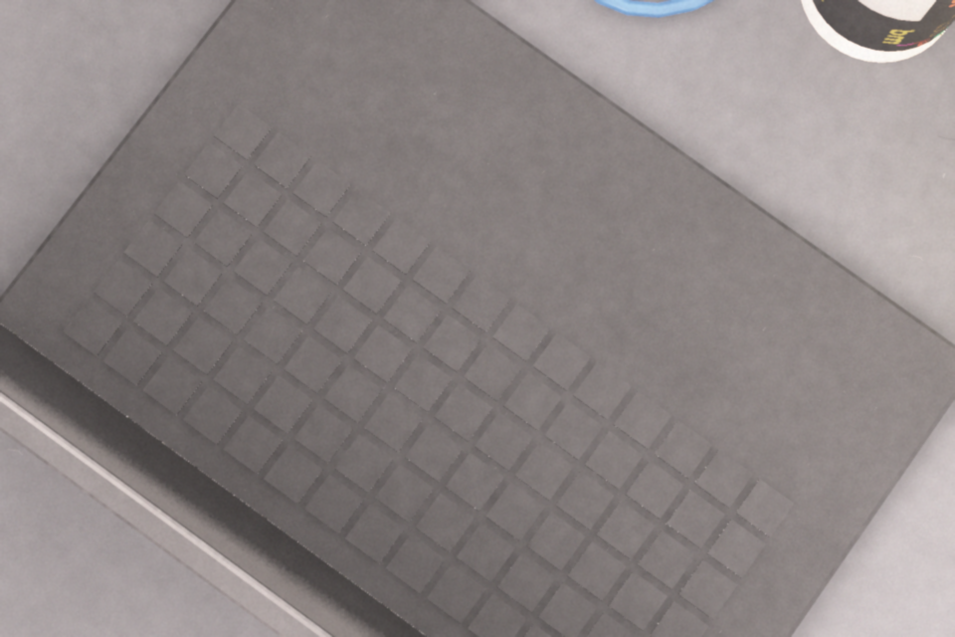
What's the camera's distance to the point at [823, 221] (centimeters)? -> 86.9
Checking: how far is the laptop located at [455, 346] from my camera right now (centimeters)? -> 84.1
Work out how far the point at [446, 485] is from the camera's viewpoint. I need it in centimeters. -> 83.3
